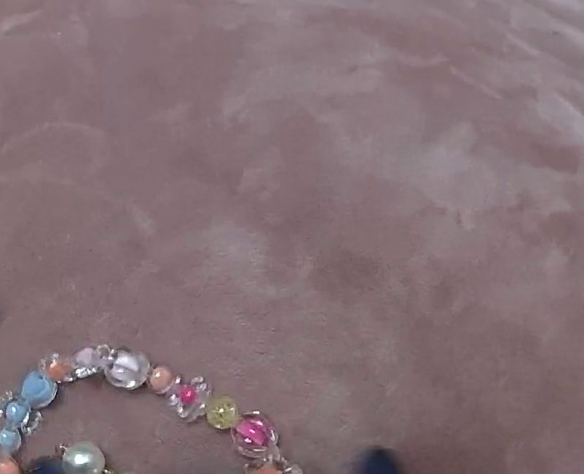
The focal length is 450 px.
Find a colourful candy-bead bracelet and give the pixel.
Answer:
(139, 374)

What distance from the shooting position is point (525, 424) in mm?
93

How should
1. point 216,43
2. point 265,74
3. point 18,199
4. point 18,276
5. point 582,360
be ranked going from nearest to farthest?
point 582,360
point 18,276
point 18,199
point 265,74
point 216,43

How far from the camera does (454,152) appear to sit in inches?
6.28

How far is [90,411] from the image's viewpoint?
0.102 metres

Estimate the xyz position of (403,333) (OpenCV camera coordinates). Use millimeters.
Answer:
(29, 24, 112)

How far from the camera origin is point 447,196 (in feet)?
0.474

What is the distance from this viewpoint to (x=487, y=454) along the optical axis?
0.291 feet

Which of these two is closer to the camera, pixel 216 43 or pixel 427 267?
pixel 427 267

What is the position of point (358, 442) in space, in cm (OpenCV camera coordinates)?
(1.7, 4.6, 9.4)

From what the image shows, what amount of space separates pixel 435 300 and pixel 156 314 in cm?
7.8

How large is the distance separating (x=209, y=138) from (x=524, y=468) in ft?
0.492

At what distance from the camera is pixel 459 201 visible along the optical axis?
143 millimetres

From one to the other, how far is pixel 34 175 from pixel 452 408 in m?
0.174

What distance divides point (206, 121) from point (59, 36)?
0.159 m

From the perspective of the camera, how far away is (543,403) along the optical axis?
0.096 metres

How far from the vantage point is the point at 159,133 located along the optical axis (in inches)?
6.83

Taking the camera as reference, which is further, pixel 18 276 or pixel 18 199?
pixel 18 199
